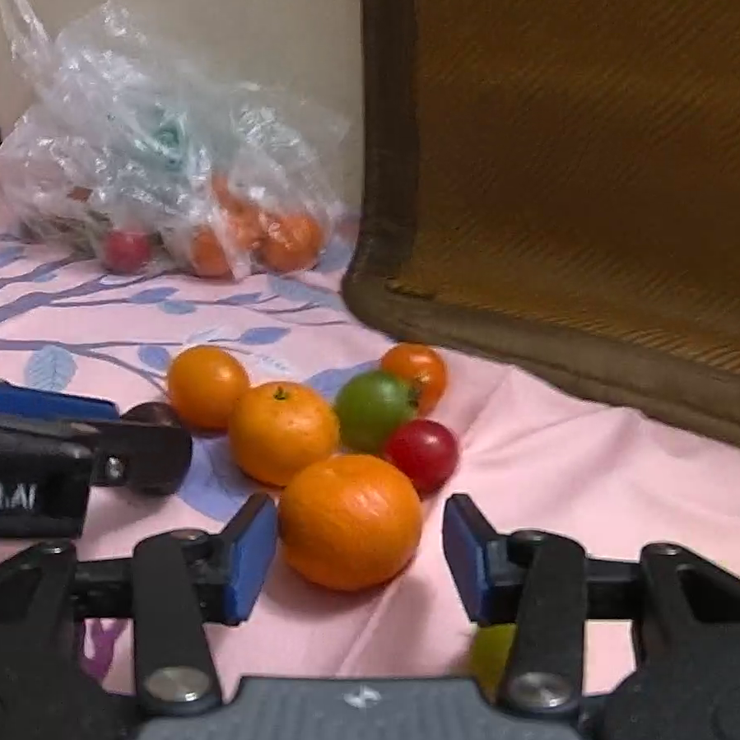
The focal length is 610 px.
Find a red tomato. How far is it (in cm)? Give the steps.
Pixel: (424, 450)
Edges: (399, 426), (449, 477)
Size in the image = √((449 - 399)² + (477 - 426)²) = 71 px
Real size ≈ 2.4 cm
Distance = focal length · real size / size in the image = 610 · 2.4 / 71 = 20.6 cm
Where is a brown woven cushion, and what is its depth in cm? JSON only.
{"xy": [694, 100], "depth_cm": 25.1}
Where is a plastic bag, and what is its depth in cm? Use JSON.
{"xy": [136, 160], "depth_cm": 33.7}
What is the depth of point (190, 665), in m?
0.06
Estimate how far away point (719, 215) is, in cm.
26.8
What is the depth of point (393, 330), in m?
0.31
